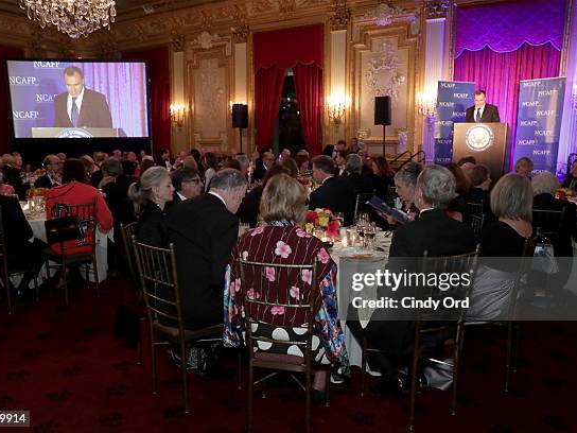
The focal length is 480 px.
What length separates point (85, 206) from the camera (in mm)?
4871

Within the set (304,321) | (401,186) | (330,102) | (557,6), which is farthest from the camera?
(330,102)

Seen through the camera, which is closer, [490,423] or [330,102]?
[490,423]

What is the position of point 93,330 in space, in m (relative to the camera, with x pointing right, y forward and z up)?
(-1.70, 4.21, -1.00)

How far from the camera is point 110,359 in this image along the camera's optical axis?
3690 mm

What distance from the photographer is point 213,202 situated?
299 centimetres

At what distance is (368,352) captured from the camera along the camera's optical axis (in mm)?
3223

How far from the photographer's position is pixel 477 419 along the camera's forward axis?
292cm

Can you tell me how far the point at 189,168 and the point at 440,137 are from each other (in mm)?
6334

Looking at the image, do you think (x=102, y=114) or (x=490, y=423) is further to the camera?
(x=102, y=114)

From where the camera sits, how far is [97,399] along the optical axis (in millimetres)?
3130

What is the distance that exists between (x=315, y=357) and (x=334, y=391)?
602 millimetres

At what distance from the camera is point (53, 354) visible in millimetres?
3748

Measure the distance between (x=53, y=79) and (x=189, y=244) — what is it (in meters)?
11.2

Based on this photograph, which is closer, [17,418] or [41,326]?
[17,418]

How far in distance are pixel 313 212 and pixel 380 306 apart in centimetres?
129

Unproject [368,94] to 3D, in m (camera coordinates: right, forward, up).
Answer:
(1.75, 10.61, 2.65)

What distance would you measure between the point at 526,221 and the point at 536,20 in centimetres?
715

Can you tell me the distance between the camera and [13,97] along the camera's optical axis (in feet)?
39.4

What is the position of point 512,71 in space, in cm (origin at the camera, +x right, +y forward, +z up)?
(425, 924, 274)

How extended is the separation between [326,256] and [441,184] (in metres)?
0.87

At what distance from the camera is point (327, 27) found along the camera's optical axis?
35.3 ft

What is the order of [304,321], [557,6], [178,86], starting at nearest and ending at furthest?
[304,321] → [557,6] → [178,86]
